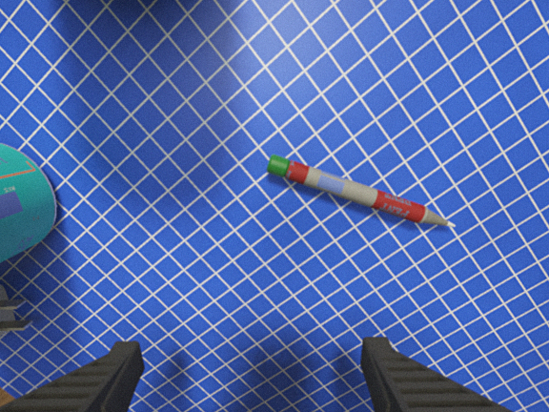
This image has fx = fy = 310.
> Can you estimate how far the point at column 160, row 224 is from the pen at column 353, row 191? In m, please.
That's roughly 0.094m.
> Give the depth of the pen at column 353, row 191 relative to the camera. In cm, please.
It's roughly 13.7cm from the lens.
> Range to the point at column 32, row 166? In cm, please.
The camera is 13.9cm from the point at column 32, row 166.
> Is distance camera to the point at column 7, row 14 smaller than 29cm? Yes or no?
yes
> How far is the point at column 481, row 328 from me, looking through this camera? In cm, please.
Approximately 16.6cm.
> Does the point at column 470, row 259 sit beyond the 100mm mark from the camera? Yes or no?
yes
